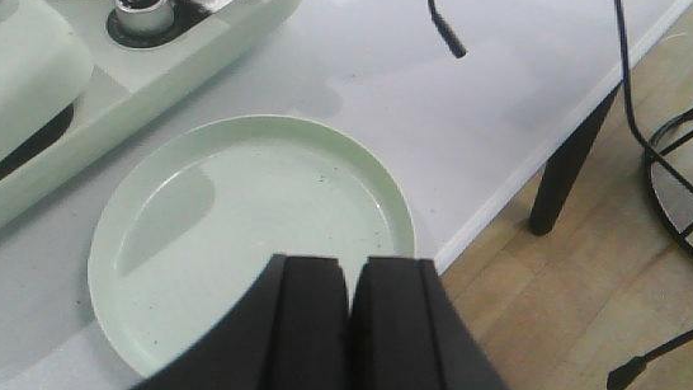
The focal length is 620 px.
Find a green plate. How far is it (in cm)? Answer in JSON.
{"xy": [246, 188], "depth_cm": 39.9}
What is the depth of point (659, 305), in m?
1.260
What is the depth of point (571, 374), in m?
1.176
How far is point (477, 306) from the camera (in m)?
1.245
